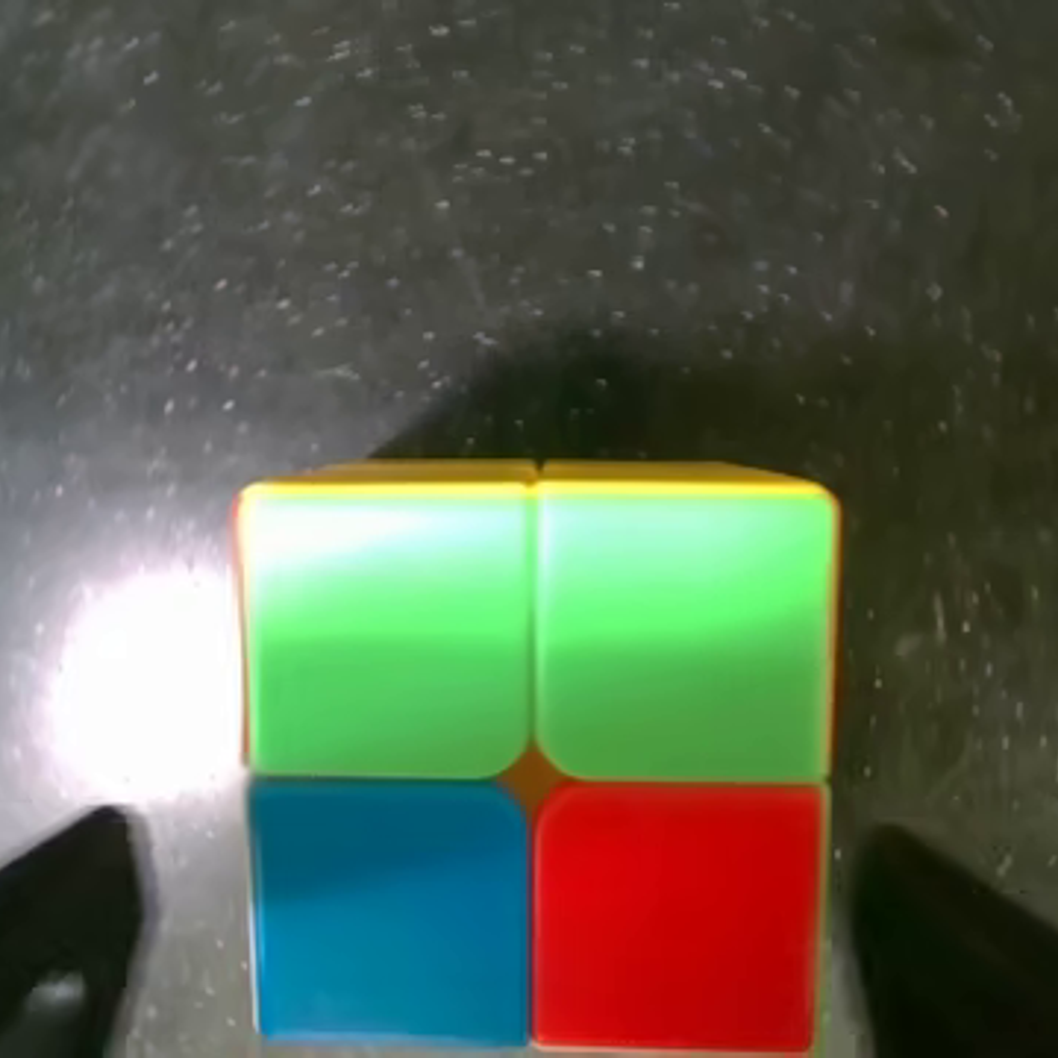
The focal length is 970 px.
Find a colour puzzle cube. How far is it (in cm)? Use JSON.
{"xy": [539, 633], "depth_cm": 8.1}
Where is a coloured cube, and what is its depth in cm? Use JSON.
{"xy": [689, 548], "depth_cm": 8.0}
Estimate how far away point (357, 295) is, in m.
0.13
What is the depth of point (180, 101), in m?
0.13
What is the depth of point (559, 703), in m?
0.08
